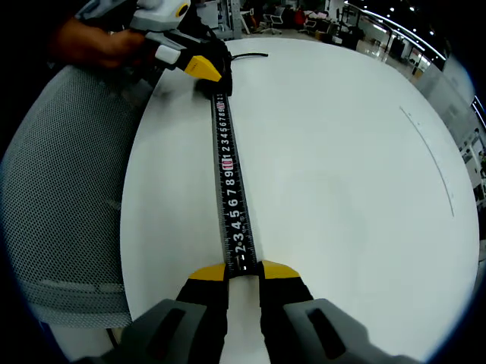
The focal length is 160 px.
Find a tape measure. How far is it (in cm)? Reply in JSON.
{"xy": [240, 255], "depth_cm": 11.2}
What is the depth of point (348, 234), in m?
0.130
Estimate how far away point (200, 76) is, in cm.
17.0
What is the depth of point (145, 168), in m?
0.176
